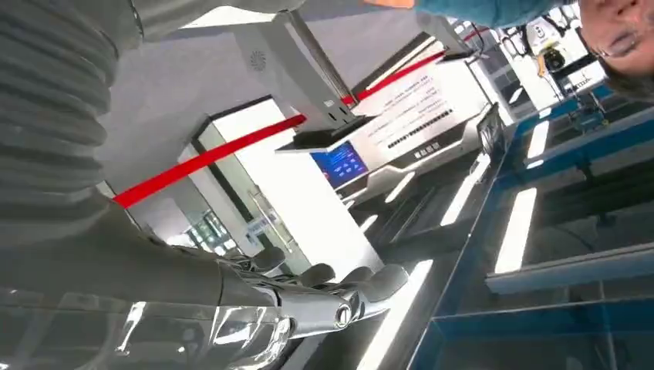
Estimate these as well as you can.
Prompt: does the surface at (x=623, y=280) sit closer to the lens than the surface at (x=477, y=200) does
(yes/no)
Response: Yes

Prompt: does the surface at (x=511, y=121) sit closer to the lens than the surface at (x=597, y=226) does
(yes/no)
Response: No

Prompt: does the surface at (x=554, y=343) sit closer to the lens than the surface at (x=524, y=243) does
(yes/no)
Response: Yes

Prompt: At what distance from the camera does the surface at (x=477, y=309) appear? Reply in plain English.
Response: Around 2.62 m.

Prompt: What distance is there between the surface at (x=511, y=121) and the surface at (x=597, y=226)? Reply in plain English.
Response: I'd say 3.34 m.

